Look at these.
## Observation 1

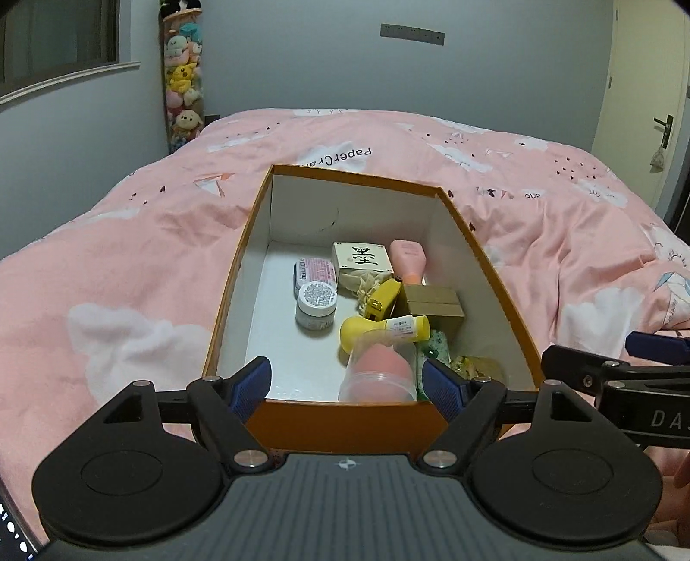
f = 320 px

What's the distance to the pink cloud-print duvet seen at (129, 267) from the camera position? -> 26.7 cm.
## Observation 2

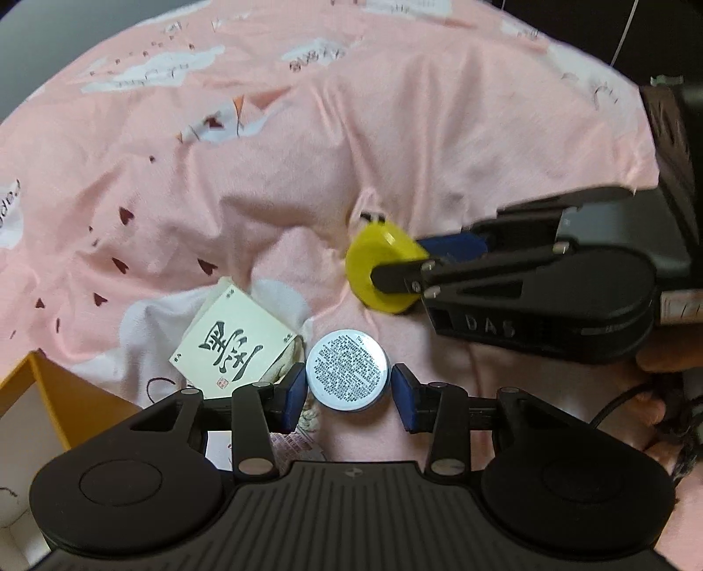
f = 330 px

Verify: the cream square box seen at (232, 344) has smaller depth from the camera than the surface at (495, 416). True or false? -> False.
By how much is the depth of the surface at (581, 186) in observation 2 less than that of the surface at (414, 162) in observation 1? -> 47.8 cm.
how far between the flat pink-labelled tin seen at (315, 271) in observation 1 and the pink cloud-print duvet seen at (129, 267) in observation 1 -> 20.2 cm.
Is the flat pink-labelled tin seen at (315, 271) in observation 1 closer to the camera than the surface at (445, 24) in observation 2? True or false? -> True.
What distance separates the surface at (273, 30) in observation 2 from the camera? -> 43.0 cm.
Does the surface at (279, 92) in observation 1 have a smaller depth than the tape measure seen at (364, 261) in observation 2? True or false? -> False.
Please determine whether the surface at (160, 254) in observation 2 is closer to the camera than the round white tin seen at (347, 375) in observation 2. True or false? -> False.
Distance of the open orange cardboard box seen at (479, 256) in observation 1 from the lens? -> 27.5 cm.
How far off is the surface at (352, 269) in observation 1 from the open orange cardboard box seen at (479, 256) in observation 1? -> 14.0 cm.
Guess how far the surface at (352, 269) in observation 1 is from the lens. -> 35.5 cm.
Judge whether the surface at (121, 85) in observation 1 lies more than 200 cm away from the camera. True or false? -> False.
